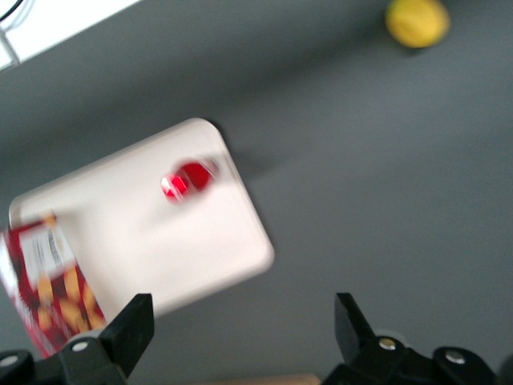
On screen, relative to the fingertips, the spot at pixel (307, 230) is higher.
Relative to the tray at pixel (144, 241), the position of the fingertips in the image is lower.
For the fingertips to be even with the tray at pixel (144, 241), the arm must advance 13.8 inches.
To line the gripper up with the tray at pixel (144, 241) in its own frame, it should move 7.2 inches to the left and 2.9 inches down.
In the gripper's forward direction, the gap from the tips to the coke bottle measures 9.5 inches.
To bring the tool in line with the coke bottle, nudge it left.
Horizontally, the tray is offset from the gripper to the left.
